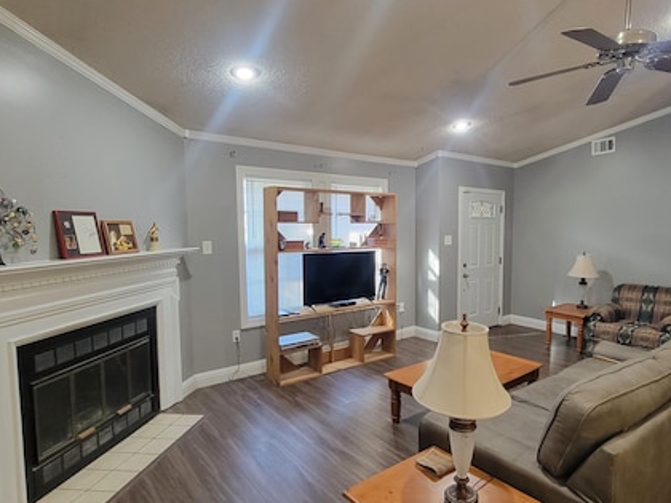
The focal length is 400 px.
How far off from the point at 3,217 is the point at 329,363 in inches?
120

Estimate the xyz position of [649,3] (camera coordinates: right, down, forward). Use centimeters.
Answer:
(205, -162, 234)

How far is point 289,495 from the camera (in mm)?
2368

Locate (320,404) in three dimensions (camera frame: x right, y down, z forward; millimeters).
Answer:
(-102, 1332, 3536)

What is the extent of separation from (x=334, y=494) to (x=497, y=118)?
3.79 meters

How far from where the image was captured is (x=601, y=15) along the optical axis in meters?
2.46

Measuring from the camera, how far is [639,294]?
4.28 m

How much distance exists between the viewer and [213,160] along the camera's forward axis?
413cm

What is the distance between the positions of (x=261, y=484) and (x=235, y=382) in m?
1.77

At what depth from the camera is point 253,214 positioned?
14.3 feet

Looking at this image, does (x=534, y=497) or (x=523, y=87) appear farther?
(x=523, y=87)

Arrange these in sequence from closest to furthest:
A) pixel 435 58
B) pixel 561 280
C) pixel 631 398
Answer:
pixel 631 398
pixel 435 58
pixel 561 280

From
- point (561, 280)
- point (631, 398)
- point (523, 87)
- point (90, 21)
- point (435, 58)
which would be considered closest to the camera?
point (631, 398)

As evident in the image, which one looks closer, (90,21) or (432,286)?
(90,21)

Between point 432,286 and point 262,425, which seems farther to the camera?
point 432,286

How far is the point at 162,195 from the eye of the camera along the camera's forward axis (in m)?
3.67

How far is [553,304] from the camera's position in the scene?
5.39 m

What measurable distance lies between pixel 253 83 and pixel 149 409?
2.68 metres

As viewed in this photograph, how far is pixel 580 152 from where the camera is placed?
505cm

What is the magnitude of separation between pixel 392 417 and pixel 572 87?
11.1ft

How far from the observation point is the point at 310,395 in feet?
12.3

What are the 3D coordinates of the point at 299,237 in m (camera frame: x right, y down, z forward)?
(-0.36, -0.16, 4.60)

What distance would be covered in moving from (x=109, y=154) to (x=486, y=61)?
2.81 m
